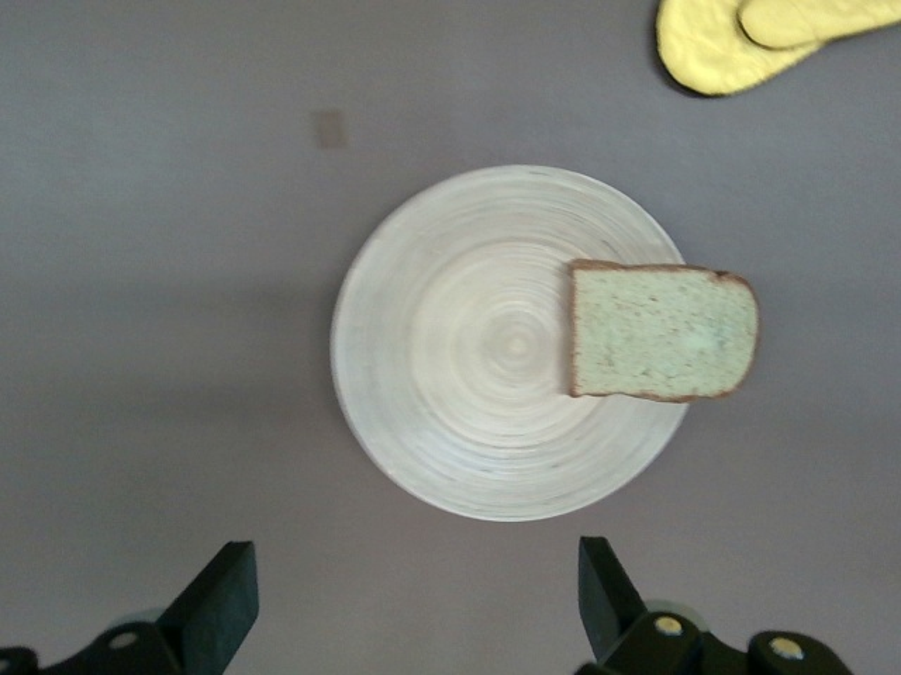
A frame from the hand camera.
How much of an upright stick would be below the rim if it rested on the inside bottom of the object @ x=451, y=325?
about 3.1 cm

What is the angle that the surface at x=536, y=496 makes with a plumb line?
about 66°

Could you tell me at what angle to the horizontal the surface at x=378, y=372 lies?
about 21°

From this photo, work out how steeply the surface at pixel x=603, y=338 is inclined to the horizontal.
about 19°

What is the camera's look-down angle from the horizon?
about 77°

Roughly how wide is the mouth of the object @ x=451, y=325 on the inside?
about 28.0 cm

